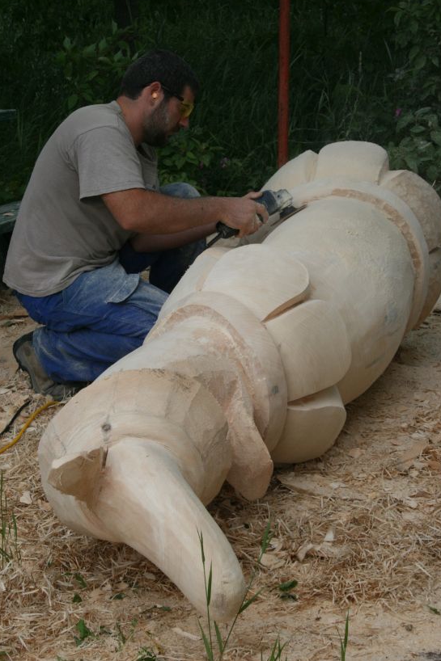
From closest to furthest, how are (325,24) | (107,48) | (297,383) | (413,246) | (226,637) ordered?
(226,637), (297,383), (413,246), (107,48), (325,24)

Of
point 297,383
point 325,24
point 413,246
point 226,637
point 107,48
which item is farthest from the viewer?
point 325,24

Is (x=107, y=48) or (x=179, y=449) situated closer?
(x=179, y=449)

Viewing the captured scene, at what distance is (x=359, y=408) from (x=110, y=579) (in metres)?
1.33

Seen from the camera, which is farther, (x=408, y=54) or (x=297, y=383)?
(x=408, y=54)

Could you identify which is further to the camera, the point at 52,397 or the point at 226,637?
the point at 52,397

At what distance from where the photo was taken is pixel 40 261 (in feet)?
12.2

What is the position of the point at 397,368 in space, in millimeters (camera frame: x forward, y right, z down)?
(3803, 727, 154)

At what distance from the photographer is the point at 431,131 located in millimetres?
5636

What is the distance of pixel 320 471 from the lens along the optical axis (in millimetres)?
3041

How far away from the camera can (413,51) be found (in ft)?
19.1

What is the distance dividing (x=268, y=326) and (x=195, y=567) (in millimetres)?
895

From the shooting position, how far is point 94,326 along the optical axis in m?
3.70

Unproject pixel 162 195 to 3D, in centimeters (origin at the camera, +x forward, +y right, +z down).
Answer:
(347, -22, -51)

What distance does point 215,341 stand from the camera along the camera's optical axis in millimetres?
2696

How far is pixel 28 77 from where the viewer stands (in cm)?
669

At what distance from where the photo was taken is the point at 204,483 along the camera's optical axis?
244 centimetres

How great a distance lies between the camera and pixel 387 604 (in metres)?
2.36

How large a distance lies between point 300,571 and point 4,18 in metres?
6.77

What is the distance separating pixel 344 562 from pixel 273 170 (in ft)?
12.9

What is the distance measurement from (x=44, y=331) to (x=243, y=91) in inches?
134

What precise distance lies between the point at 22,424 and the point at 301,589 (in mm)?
1514

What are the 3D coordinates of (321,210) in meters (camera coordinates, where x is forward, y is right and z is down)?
(3.31, 0.36, -0.43)
